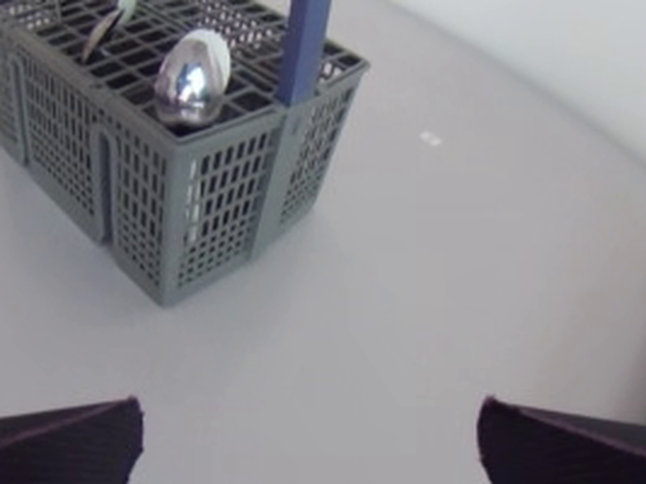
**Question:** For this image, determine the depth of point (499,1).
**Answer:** Roughly 65.5 centimeters from the viewpoint.

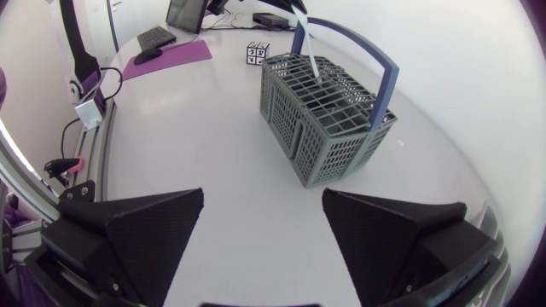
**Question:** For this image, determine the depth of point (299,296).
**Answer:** Roughly 18.6 centimeters from the viewpoint.

